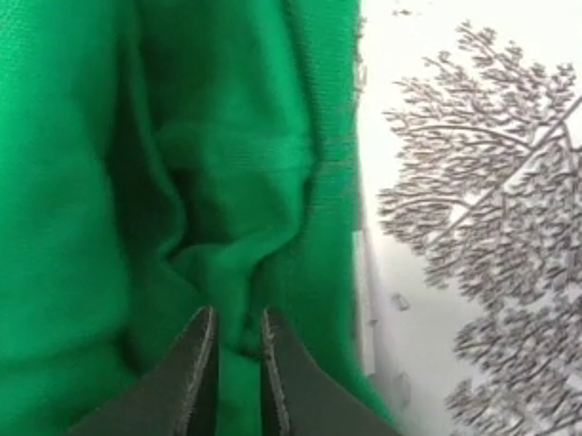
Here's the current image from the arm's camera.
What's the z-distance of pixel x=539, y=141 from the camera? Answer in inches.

Approximately 5.3 in.

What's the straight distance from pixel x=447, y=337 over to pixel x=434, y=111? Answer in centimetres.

My estimate is 4.5 cm.

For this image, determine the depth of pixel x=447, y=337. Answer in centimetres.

Depth: 15.3 cm.

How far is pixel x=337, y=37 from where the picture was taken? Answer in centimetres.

It's about 15.8 cm away.

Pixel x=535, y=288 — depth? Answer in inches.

5.4 in.

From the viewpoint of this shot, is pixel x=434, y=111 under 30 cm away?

Yes.

